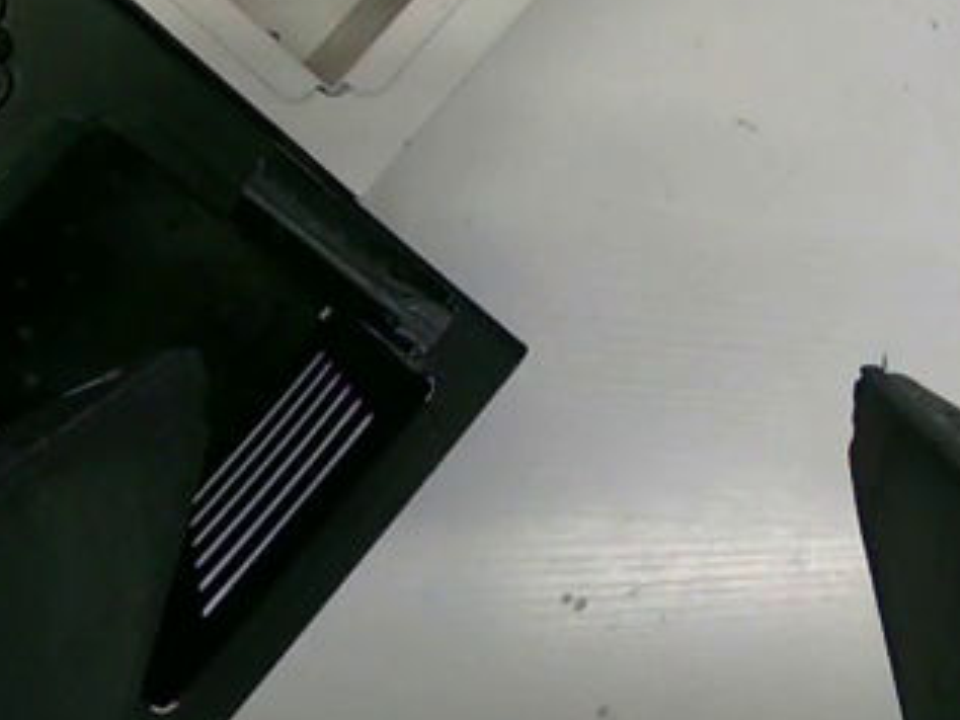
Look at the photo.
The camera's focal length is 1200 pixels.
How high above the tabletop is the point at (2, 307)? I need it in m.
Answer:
0.025
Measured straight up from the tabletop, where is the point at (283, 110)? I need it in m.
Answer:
0.130
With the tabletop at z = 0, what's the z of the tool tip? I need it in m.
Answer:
0.200
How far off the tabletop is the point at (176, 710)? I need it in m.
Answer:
0.131
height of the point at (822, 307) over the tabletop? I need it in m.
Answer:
0.000
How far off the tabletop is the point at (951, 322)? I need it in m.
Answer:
0.000
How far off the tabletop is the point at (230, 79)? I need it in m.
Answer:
0.130
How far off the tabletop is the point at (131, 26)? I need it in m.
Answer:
0.129
